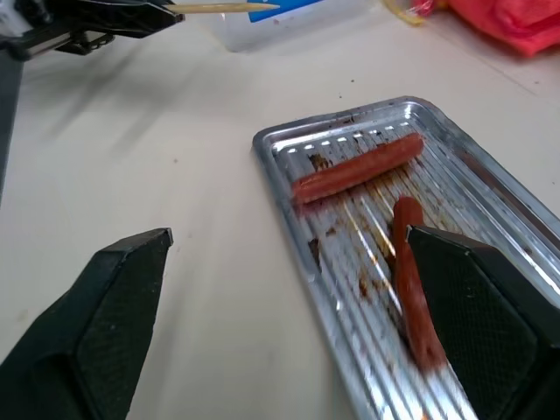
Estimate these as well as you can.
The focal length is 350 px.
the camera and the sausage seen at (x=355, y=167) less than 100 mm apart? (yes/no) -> No.
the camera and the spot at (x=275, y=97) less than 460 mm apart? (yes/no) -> Yes.
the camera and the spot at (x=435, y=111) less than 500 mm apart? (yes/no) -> Yes.
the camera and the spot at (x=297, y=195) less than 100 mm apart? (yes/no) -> No.
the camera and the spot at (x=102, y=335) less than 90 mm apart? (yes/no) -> Yes.
